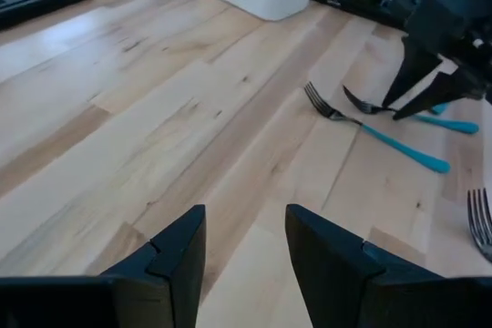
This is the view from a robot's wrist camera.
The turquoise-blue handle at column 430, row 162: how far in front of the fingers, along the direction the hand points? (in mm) 202 millimetres.
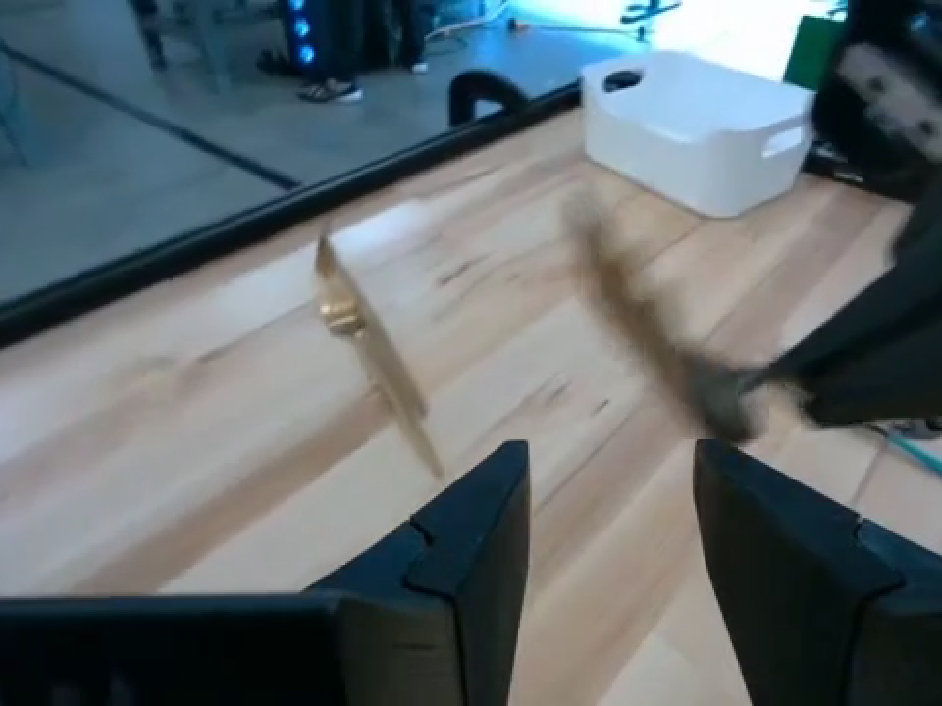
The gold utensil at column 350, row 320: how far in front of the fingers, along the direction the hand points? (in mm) 313 millimetres.
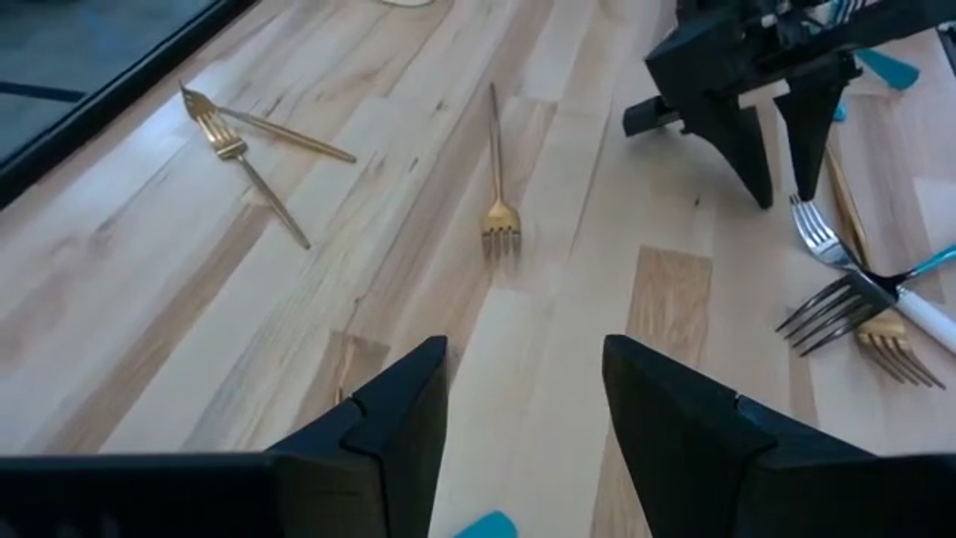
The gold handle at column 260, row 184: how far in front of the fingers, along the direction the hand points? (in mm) 291 millimetres.
